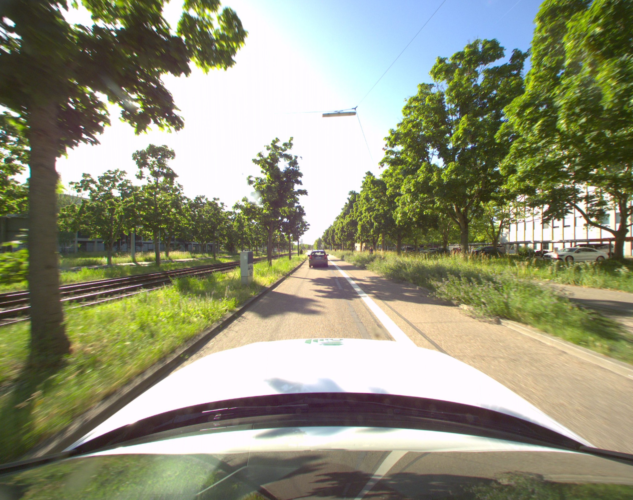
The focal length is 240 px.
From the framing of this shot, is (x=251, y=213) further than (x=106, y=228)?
No

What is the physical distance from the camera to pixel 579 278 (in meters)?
8.84

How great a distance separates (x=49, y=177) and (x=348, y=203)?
49.5m

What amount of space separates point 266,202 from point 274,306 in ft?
32.8

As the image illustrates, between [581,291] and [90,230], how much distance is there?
141ft

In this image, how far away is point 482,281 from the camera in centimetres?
557

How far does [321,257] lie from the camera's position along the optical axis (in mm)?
19811

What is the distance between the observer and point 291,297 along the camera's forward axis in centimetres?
777

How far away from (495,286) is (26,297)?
16471 millimetres

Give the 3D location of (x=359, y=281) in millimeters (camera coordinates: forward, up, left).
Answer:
(11286, -1527, -1845)

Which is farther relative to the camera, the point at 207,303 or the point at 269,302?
the point at 269,302

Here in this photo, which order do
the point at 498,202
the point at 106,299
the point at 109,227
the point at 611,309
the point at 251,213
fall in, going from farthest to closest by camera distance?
1. the point at 109,227
2. the point at 498,202
3. the point at 251,213
4. the point at 106,299
5. the point at 611,309

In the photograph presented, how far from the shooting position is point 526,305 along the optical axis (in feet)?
14.7

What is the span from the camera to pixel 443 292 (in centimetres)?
640

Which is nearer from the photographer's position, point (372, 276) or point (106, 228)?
point (372, 276)

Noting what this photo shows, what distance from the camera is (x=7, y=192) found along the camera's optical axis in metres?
10.5

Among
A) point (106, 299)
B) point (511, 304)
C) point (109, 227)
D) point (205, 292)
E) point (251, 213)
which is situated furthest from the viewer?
point (109, 227)

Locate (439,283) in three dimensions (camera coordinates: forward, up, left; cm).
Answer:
(663, -96, -333)

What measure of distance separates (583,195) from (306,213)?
66.7ft

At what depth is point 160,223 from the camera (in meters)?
23.7

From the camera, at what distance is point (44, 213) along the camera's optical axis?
2964 mm

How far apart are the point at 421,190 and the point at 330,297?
10124 mm

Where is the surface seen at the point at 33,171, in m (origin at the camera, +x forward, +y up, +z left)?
(2.92, 0.94, 3.55)
